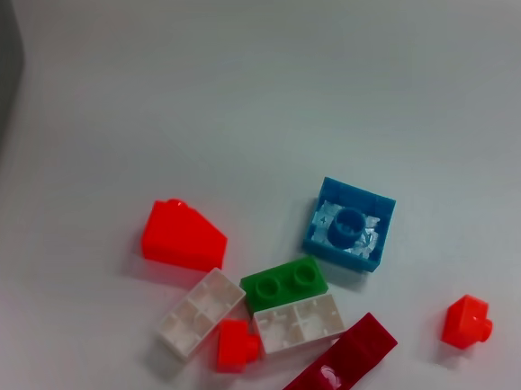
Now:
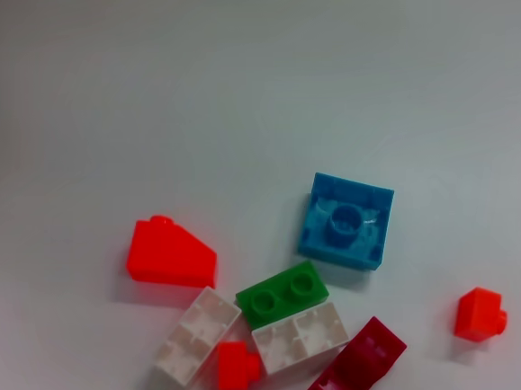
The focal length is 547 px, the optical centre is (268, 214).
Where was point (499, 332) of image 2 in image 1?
[484, 340]
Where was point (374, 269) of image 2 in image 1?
[372, 270]
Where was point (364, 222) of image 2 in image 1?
[366, 228]
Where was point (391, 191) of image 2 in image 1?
[393, 201]
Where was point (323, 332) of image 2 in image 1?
[320, 323]
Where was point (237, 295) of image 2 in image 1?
[242, 279]
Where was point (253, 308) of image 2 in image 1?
[257, 292]
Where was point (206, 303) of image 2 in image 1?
[213, 283]
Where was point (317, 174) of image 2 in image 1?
[325, 178]
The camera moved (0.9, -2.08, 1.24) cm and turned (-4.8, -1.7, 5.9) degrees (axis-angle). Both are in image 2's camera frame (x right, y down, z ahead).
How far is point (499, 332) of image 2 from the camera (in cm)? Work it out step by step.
Same point in image 1: (484, 340)
Lens distortion: small
Corrected for the turn = (484, 340) rotated by (4.8, 1.7, -5.9) degrees = (509, 270)
Shift in y = 270 - 332 = -62 px
Pixels from centre = 270 - 214 = 56 px
Depth = (focal length × move down - pixels from centre × move ahead) / shift = (547 × (-2.08) - 56 × 1.24) / (-62) = (-1137.76 - 69.44) / (-62) = -1207.2 / (-62) = 19.5 cm
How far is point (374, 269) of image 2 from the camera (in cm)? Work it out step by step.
Same point in image 1: (372, 270)
Lens distortion: small
Corrected for the turn = (372, 270) rotated by (4.8, 1.7, -5.9) degrees = (391, 212)
Shift in y = 212 - 269 = -57 px
Pixels from centre = 212 - 214 = -2 px
Depth = (focal length × move down - pixels from centre × move ahead) / shift = (547 × (-2.08) - (-2) × 1.24) / (-57) = (-1137.76 - (-2.48)) / (-57) = -1135.28 / (-57) = 19.9 cm
